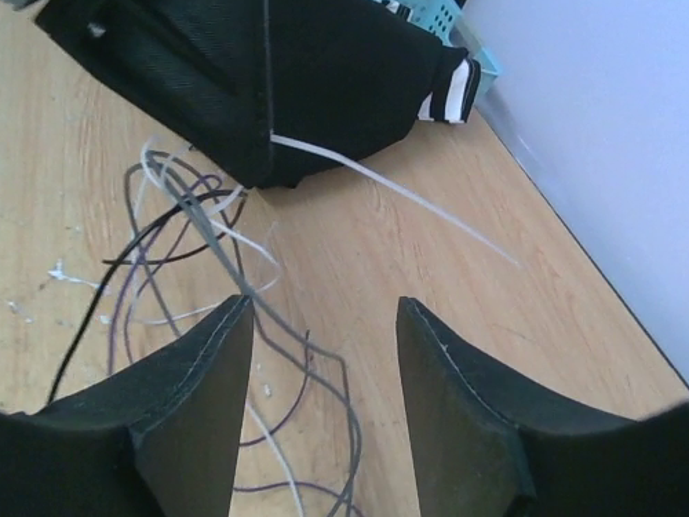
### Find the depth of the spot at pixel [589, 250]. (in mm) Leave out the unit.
632

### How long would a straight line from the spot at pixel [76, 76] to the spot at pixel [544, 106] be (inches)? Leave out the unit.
21.1

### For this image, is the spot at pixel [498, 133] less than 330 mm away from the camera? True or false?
False.

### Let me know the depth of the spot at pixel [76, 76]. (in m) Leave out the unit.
0.471

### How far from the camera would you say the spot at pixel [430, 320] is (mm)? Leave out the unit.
122

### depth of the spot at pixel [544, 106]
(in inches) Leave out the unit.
26.8

